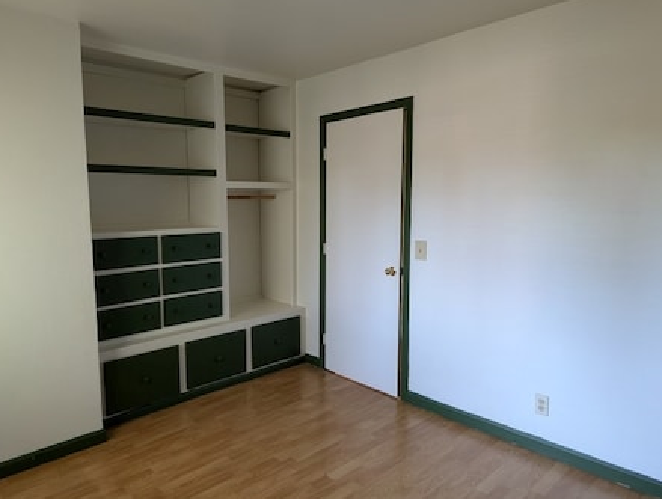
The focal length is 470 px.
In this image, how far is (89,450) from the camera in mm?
2728

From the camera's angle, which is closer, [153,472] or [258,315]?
[153,472]

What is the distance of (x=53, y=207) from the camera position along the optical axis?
2496 millimetres

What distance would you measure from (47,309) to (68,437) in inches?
31.0

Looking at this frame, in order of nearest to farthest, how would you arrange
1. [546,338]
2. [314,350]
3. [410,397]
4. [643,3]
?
1. [643,3]
2. [546,338]
3. [410,397]
4. [314,350]

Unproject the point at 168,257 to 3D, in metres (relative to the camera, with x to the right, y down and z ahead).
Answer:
(-1.17, 0.05, 3.26)

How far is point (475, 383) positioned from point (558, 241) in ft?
3.43

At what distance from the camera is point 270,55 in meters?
3.28

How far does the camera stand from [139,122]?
130 inches

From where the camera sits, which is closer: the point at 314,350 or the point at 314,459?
the point at 314,459

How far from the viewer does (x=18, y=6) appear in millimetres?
2290

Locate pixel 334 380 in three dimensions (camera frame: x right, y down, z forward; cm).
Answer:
(1, 107, 385)

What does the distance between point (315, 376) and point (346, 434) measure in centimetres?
101

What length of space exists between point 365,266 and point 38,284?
221cm

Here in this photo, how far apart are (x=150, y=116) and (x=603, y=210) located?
2783 millimetres

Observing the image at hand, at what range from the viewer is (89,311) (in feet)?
8.82

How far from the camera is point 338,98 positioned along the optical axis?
3.71 m

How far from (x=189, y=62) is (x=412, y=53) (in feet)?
5.14

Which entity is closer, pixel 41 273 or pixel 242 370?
pixel 41 273

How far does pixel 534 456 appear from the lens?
9.17 feet

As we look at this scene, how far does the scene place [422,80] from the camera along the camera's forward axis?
317 centimetres

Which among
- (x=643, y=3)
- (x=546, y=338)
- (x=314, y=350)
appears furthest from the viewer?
(x=314, y=350)

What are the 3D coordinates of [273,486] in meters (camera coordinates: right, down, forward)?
(-0.31, 1.23, 2.43)
